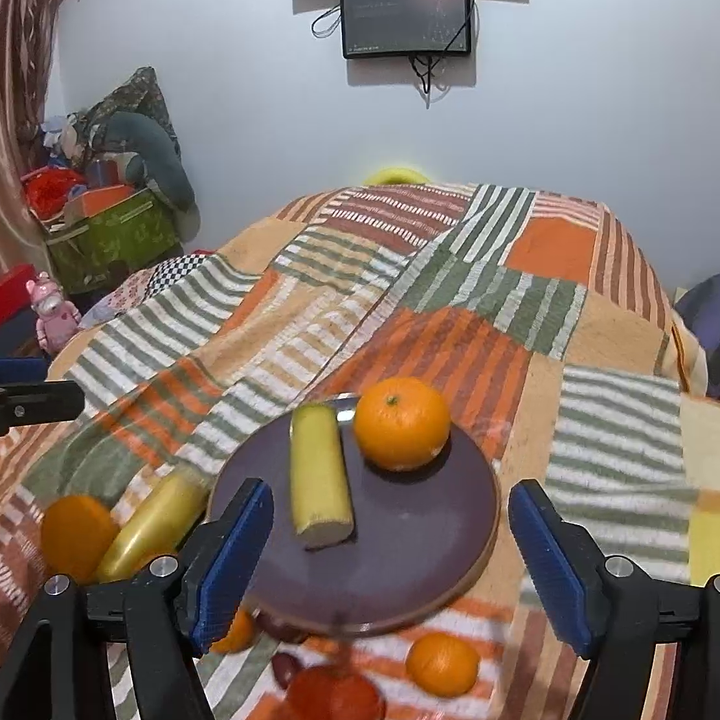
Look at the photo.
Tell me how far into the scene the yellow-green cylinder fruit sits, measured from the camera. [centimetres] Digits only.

24.2

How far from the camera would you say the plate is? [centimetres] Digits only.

20.9

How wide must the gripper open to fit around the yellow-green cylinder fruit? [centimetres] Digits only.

3.6

